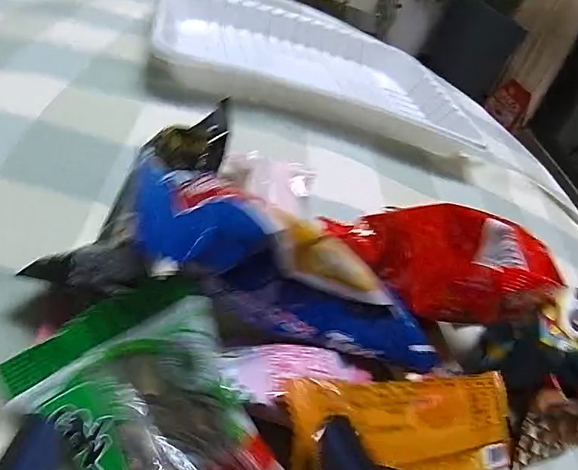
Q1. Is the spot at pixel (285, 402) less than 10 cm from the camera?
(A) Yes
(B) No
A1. (B)

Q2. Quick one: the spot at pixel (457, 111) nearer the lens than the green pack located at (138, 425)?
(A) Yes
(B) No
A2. (B)

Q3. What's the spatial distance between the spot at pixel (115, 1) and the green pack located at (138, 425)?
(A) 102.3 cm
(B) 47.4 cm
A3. (B)

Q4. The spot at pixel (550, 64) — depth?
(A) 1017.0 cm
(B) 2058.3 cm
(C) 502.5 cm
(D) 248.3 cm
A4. (D)

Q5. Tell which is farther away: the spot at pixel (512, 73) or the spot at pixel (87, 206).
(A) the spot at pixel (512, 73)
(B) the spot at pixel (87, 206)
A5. (A)

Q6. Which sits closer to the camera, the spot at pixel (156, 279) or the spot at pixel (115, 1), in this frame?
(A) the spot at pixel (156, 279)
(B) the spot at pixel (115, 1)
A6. (A)

